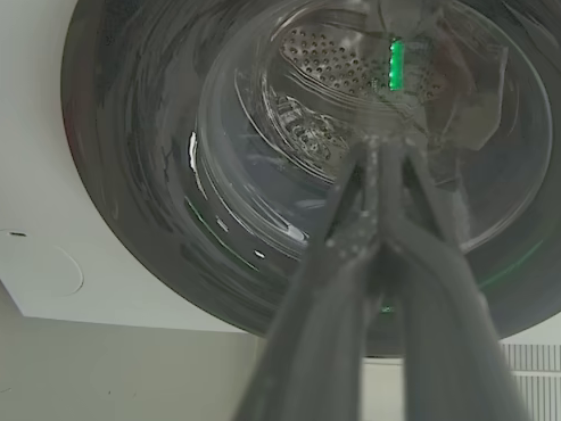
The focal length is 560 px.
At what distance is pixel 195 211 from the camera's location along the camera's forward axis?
55.5cm

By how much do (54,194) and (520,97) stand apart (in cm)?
48.0

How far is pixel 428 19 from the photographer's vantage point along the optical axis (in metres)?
0.41

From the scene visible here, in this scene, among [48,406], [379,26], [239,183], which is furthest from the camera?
[48,406]

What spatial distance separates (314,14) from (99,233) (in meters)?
0.36

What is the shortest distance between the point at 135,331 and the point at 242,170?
26.15 inches

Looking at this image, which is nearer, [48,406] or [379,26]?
[379,26]

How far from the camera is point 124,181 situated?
527 millimetres

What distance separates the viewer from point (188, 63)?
45.0 centimetres

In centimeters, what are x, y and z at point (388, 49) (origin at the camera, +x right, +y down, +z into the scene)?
(8.9, -13.6, 45.3)

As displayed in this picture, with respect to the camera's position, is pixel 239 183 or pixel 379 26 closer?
pixel 379 26

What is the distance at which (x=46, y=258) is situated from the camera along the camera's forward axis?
0.72 metres

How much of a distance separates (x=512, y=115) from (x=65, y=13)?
14.90 inches

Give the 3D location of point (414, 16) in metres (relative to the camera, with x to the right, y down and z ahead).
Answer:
(0.103, -0.152, 0.412)

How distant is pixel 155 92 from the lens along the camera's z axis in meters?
0.47

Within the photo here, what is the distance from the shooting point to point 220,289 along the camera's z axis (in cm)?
60.4

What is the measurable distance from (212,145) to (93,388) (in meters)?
0.64

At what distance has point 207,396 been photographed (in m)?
1.45

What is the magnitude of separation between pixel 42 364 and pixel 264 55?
0.62 metres

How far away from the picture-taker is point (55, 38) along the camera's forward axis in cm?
48.9

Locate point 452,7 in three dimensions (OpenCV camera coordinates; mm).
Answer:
(126, -152, 388)

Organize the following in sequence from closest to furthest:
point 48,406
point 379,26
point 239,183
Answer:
1. point 379,26
2. point 239,183
3. point 48,406

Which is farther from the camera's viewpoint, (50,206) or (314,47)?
(50,206)
